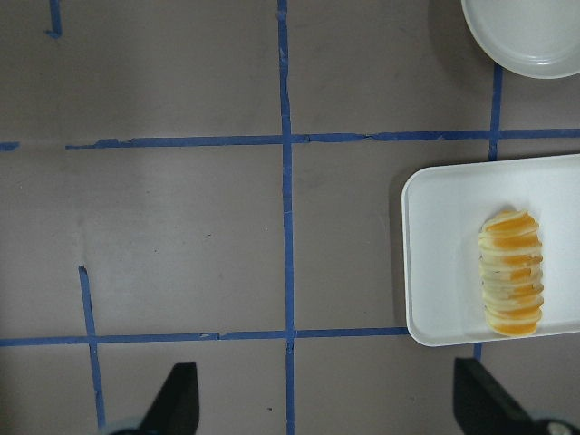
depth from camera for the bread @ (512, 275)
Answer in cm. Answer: 47 cm
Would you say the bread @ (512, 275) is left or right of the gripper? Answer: right
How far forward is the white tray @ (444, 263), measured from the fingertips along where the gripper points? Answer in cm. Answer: 35 cm
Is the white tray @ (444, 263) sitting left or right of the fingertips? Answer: right
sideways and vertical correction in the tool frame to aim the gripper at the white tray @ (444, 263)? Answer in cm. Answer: right by 17 cm, down by 4 cm
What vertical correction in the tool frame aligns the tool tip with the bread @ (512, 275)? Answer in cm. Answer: down by 4 cm
